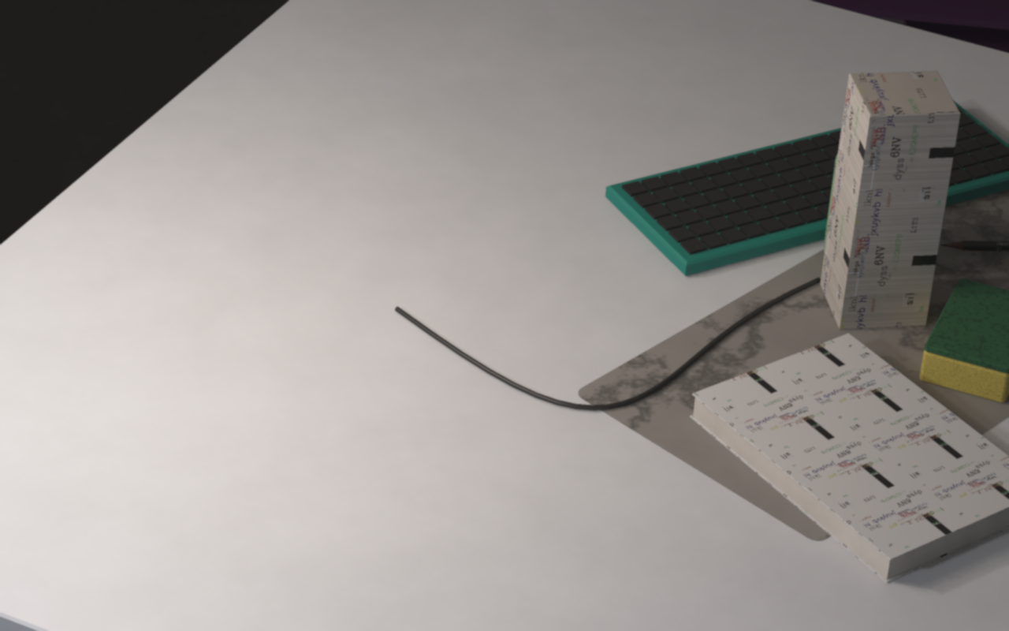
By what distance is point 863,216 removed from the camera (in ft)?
7.229

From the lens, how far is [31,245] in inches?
90.77

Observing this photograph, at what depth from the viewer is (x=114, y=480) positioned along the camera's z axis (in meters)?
2.062

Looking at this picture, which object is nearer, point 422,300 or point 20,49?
point 422,300

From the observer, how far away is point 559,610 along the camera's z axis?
1.969 meters

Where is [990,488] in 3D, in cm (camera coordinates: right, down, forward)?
(35.2, 12.5, 207.0)

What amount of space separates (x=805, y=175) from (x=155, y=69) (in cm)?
210.5

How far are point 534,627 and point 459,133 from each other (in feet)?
2.127

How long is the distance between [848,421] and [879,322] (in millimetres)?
161

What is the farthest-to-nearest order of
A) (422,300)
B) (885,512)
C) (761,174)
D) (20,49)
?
1. (20,49)
2. (761,174)
3. (422,300)
4. (885,512)

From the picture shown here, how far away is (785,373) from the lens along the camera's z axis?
2.174 metres

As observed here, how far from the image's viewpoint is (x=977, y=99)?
101.37 inches

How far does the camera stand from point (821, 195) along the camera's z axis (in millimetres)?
2396

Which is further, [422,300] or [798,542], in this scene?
[422,300]

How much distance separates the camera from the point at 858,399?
2152 millimetres

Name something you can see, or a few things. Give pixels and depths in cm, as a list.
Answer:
- box (888, 199): 219.7 cm

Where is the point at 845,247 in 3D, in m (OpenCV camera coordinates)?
(0.267, -0.053, 2.235)

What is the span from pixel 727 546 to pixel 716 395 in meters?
0.152
